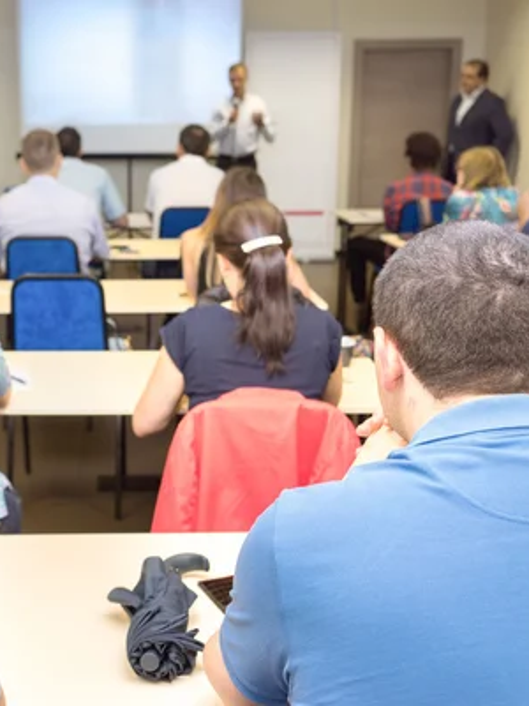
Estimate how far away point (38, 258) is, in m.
5.016
